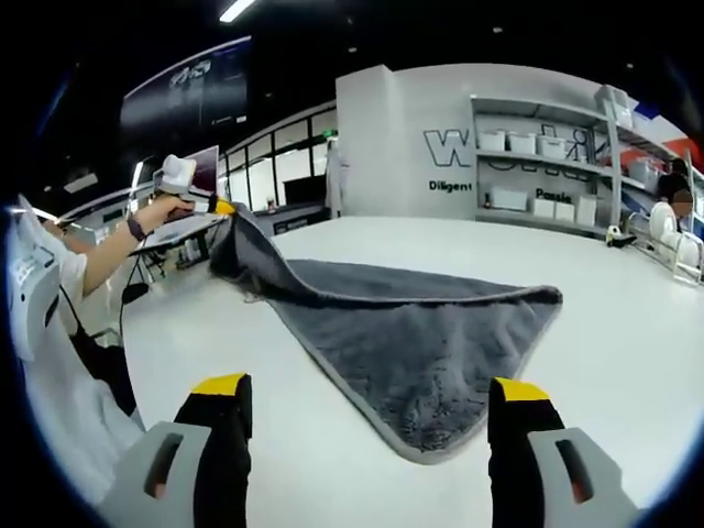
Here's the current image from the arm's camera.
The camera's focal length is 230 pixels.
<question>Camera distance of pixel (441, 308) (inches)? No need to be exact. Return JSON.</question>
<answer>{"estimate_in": 11}</answer>
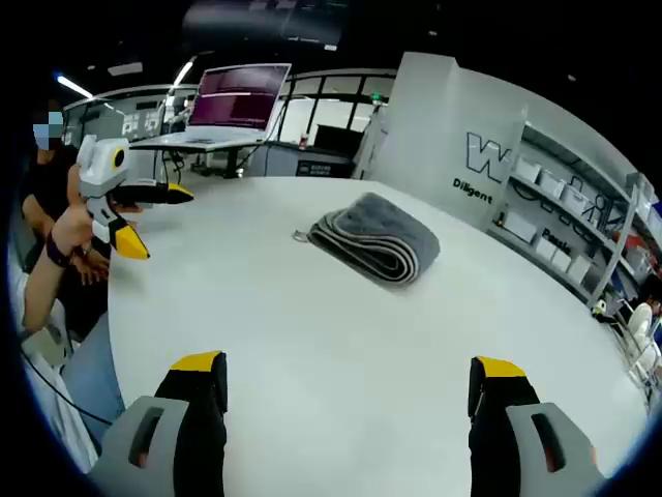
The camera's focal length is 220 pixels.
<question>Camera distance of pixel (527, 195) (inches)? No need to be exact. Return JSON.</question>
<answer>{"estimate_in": 70}</answer>
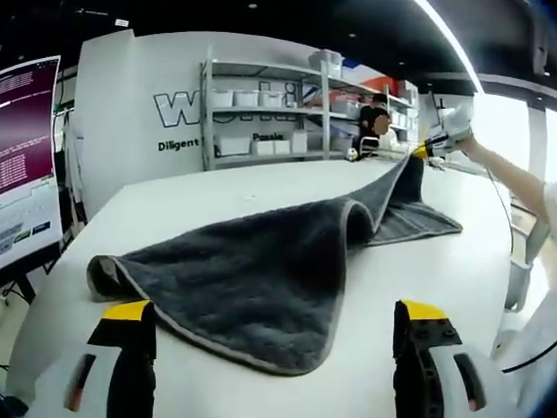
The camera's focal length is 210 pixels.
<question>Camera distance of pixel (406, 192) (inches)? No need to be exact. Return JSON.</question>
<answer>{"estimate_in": 20}</answer>
